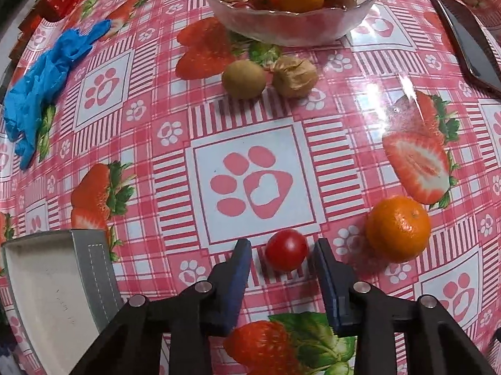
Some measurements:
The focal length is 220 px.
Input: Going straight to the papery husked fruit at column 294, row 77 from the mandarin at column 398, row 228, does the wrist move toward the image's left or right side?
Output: left
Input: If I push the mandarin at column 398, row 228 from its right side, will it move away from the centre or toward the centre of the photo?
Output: toward the centre
